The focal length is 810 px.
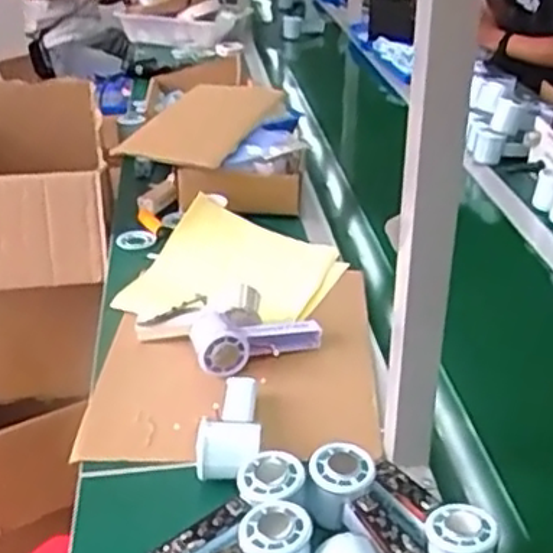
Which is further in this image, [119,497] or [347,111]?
[347,111]

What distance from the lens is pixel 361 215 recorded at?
2402 mm

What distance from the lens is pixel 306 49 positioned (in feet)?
7.787

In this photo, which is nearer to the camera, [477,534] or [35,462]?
[477,534]

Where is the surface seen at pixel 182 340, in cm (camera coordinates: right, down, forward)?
(-10.9, 7.4, 95.2)

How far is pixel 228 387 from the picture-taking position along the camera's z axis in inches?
34.69

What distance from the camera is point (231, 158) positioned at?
1243 mm

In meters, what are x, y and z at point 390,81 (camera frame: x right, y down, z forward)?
(0.290, -0.494, 2.082)

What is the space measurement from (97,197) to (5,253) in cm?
15.8

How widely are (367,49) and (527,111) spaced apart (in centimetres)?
79.5

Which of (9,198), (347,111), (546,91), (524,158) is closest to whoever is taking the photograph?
(9,198)

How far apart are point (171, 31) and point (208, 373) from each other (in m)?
1.398

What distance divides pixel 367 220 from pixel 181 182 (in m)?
1.238

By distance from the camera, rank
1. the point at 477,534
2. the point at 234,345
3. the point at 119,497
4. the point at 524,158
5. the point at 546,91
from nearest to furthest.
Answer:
the point at 477,534, the point at 119,497, the point at 234,345, the point at 524,158, the point at 546,91

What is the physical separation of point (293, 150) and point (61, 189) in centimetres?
34.9

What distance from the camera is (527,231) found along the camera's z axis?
1.233 metres

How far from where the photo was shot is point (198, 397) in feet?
2.925

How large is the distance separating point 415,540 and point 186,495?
22.8cm

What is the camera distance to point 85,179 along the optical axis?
124.9 centimetres

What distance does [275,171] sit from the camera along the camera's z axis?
49.18 inches

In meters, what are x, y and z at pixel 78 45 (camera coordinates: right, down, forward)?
(-0.636, -0.743, 2.717)

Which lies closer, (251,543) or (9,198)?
(251,543)

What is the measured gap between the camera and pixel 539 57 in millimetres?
2039
